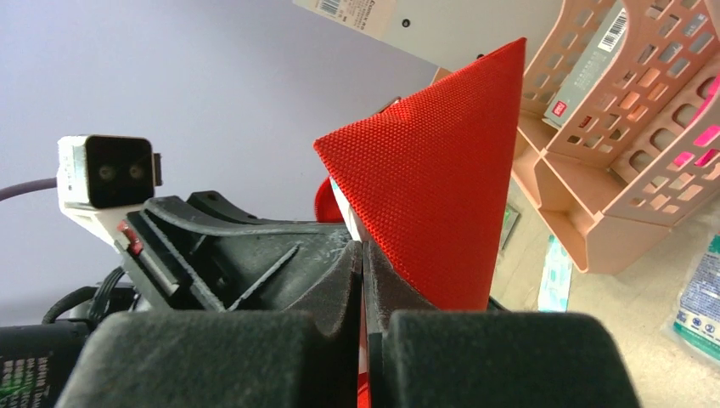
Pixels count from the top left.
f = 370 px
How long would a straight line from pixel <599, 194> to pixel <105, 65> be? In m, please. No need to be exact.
It comes to 0.63 m.
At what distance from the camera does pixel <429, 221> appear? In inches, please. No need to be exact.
Around 5 in.
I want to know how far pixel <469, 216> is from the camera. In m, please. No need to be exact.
Its depth is about 0.14 m.
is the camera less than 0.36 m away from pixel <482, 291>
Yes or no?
yes
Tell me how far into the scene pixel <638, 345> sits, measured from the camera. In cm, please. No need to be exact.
Looks like 32 cm.
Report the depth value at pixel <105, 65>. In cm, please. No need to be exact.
Estimated at 52 cm.
